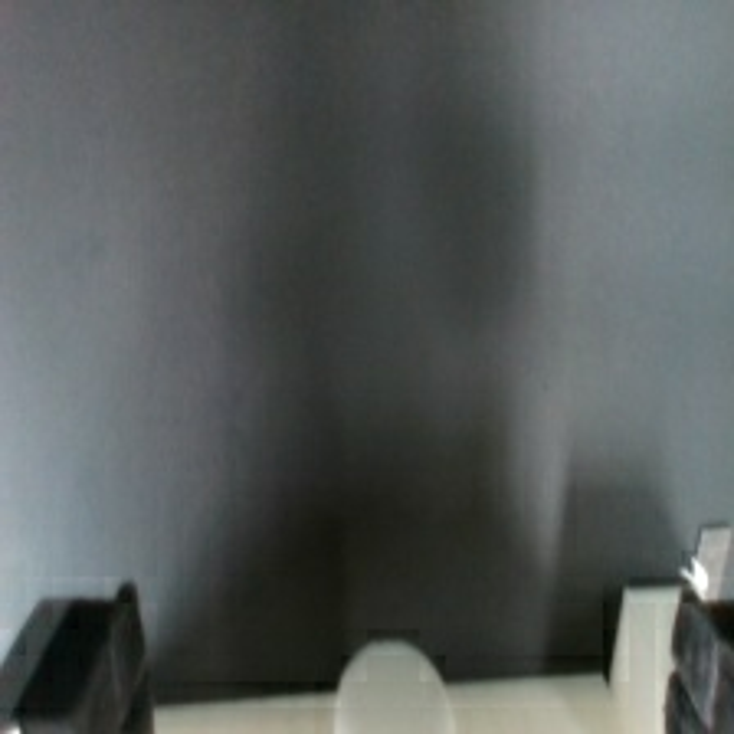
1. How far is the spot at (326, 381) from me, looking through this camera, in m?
That's 0.104 m.
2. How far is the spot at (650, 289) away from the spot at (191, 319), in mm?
Estimated: 93 mm.
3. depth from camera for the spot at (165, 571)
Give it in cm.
It's 11.0 cm away.
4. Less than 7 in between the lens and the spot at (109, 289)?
Yep
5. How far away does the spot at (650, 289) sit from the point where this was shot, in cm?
10.8 cm from the camera.
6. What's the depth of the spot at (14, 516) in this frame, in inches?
The spot at (14, 516) sits about 4.0 in away.
